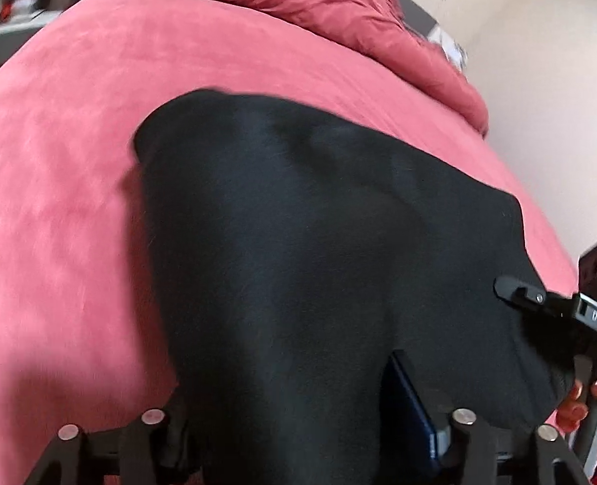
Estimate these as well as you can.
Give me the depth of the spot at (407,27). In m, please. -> approximately 1.530 m
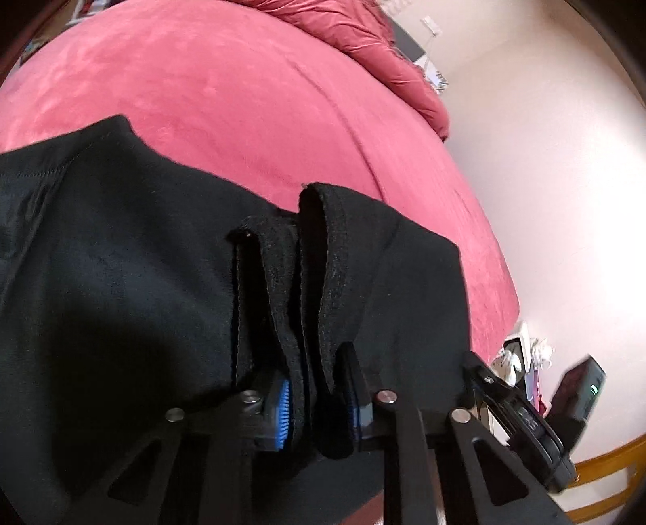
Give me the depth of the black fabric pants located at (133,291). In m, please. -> approximately 0.087 m
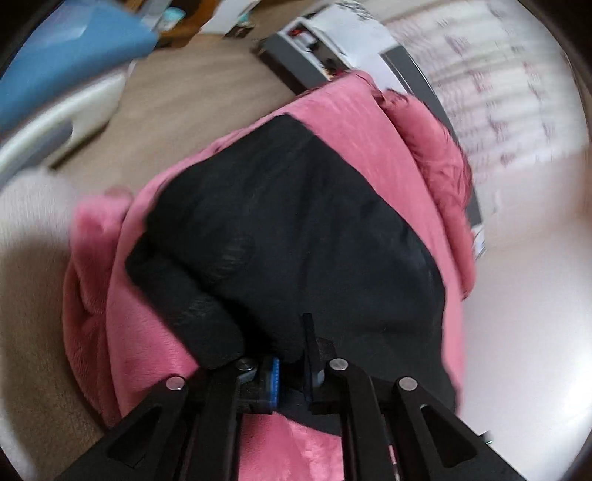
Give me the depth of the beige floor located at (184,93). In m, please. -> approximately 0.680 m
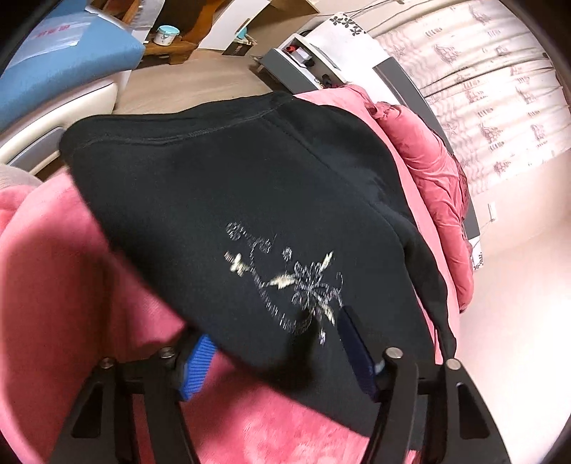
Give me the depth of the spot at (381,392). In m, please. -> approximately 0.061 m
